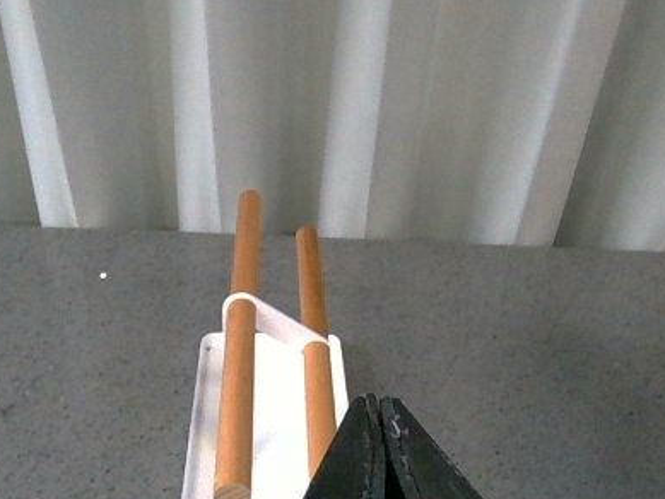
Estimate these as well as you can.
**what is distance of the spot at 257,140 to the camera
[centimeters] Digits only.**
64.8

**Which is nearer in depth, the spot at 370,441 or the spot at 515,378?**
spot at 370,441

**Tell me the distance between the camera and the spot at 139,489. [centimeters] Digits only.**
40.6

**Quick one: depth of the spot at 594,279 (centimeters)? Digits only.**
65.5

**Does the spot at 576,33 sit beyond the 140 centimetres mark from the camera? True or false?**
False.

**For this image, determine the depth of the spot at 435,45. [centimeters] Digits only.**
60.6

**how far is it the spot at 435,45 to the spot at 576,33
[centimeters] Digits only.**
11.6

